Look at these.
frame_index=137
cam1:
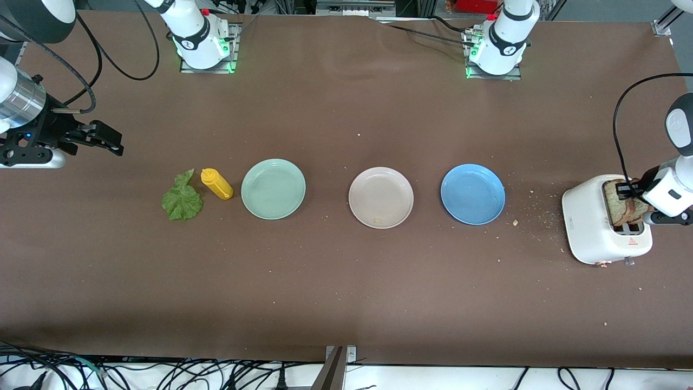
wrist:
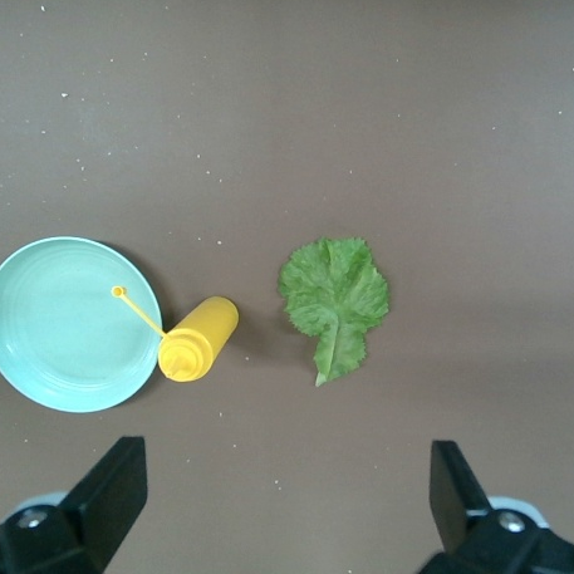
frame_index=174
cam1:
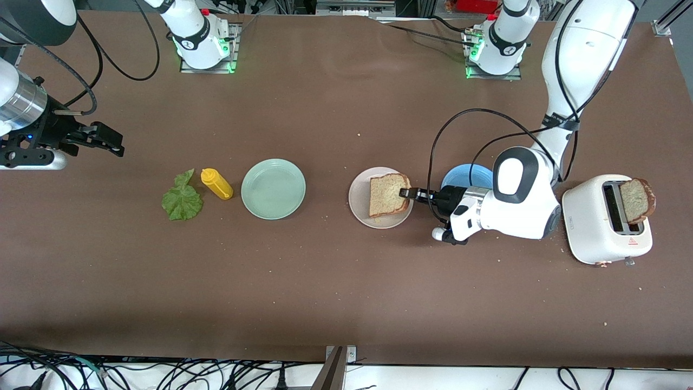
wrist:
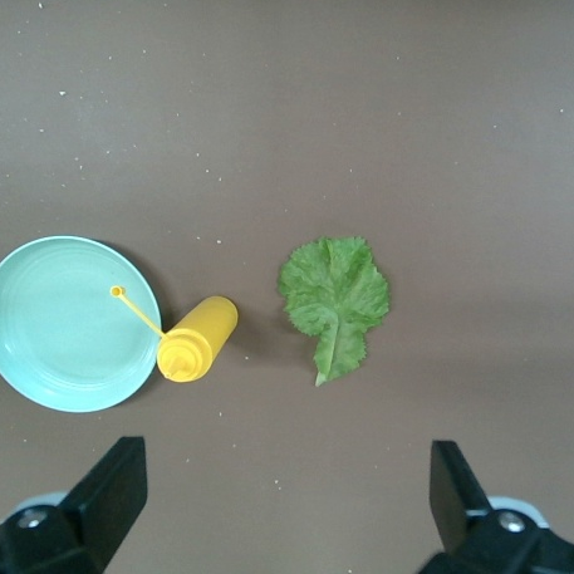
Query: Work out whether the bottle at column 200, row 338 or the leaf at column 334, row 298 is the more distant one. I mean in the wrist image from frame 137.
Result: the leaf
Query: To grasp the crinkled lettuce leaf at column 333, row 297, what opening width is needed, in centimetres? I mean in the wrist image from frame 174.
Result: 11.1 cm
